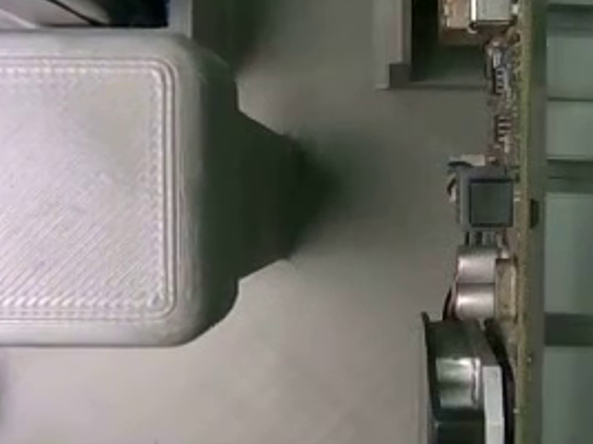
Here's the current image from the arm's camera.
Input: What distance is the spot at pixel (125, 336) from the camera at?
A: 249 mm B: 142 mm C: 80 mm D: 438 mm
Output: C
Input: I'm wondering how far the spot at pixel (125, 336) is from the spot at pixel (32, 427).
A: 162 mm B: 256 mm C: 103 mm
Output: A
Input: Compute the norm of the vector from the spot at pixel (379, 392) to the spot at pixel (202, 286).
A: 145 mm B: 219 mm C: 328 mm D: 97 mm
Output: A
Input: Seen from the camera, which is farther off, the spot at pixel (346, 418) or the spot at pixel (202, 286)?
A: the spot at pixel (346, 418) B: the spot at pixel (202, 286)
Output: A
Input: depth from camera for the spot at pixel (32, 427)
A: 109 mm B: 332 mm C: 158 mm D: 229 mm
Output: D
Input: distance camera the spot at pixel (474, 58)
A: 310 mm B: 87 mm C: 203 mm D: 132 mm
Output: C
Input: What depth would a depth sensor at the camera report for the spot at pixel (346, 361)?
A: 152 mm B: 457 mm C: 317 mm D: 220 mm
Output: D
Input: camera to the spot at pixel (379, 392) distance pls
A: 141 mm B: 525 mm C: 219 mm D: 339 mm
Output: C
